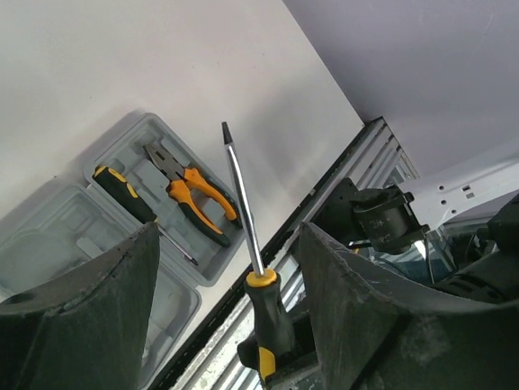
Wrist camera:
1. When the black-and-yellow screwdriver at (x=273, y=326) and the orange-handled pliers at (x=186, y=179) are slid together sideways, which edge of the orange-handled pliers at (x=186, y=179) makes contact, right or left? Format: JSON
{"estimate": "right"}
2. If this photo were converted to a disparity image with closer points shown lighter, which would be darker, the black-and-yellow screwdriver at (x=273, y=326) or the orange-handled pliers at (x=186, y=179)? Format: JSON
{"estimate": "the orange-handled pliers"}
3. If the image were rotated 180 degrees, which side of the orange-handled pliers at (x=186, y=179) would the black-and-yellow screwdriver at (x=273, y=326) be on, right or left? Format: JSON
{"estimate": "left"}
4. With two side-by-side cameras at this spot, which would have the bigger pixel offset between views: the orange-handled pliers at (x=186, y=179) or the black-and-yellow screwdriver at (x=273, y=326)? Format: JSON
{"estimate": "the black-and-yellow screwdriver"}
